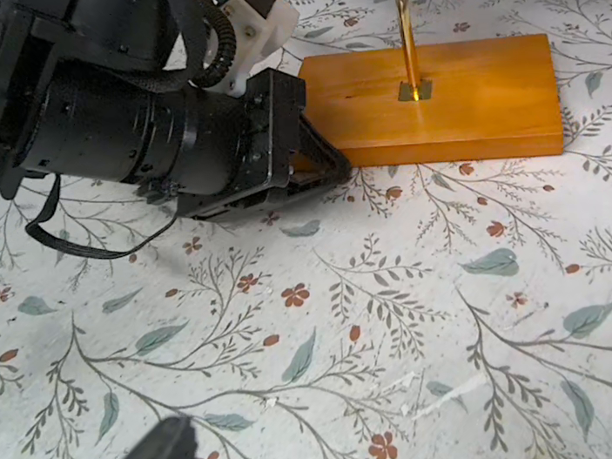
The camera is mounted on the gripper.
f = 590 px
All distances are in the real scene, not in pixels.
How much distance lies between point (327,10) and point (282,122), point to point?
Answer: 12.2 inches
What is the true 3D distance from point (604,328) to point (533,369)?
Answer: 1.7 inches
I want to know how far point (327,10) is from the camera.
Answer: 23.6 inches
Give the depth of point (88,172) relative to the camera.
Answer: 12.1 inches
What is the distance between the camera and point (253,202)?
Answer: 14.2 inches
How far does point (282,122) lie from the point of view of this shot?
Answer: 13.2 inches
